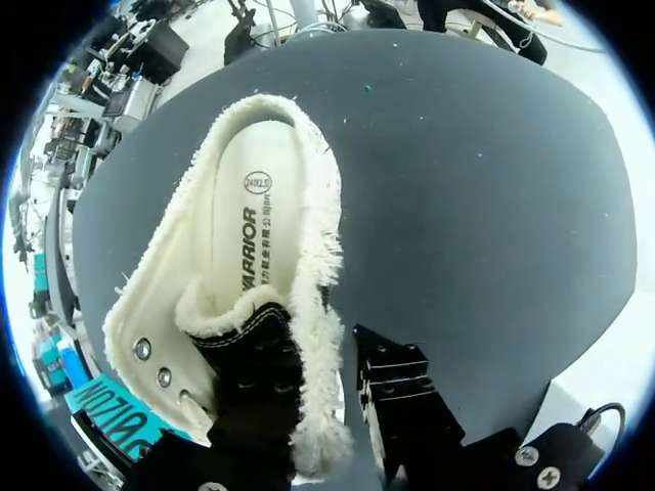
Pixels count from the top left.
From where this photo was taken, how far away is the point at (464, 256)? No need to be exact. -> It's roughly 12cm from the lens.
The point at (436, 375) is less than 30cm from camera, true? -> yes
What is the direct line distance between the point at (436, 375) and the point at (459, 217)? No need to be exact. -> 11cm
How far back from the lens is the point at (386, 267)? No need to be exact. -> About 13cm.
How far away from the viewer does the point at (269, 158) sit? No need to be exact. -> 9cm from the camera.
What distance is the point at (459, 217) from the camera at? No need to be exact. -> It's roughly 12cm from the lens.
